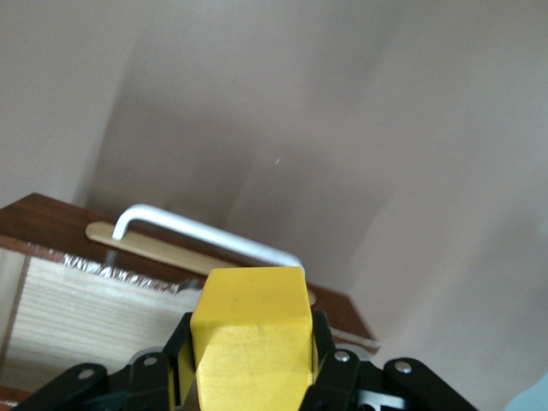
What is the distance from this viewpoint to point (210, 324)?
0.130 meters

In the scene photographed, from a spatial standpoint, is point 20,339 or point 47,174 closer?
point 20,339

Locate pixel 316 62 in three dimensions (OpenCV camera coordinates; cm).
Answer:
(4.6, -16.4, 37.4)

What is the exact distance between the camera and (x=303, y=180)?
425 millimetres

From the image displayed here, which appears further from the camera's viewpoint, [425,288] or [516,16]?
[425,288]

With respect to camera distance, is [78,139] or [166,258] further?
[78,139]

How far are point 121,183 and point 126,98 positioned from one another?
0.101 metres

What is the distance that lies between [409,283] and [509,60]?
1.067ft

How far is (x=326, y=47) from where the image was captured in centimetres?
36.9

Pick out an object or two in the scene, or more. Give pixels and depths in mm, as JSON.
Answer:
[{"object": "block", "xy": [249, 329], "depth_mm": 130}, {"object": "handle", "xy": [205, 236], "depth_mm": 274}]

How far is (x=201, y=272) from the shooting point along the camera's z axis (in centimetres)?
27.5

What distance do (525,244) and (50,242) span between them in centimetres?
60.9

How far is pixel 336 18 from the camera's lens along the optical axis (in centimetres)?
35.9

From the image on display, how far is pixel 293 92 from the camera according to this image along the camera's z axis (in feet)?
1.258

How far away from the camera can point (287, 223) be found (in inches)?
17.53

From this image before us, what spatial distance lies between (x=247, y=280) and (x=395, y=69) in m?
0.336

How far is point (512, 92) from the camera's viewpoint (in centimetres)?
41.2

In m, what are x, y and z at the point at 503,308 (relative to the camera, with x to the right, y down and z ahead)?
(0.383, 0.171, 0.551)
